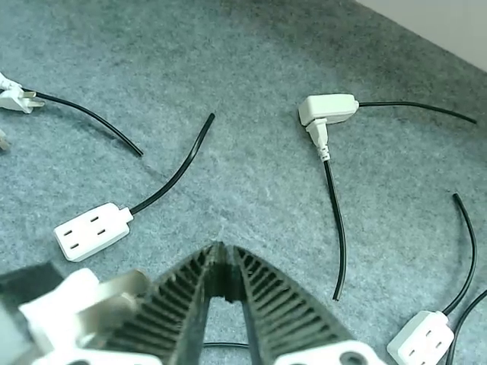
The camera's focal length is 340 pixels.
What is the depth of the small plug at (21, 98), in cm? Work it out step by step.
Physical size ≈ 1.7 cm
Endpoints: (19, 110), (23, 91)
Apparent size = sqrt((23 - 19)^2 + (110 - 91)^2) = 19 px
Depth = focal length * physical size / apparent size = 340 * 1.7 / 19 = 30.4 cm
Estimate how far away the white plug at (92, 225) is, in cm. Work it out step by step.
Physical size ≈ 3.2 cm
Endpoints: (86, 212), (104, 247)
Apparent size = sqrt((104 - 86)^2 + (247 - 212)^2) = 39 px
Depth = focal length * physical size / apparent size = 340 * 3.2 / 39 = 27.9 cm
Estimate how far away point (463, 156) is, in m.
0.356
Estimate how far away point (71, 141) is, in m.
0.310
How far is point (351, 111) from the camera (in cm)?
32.6
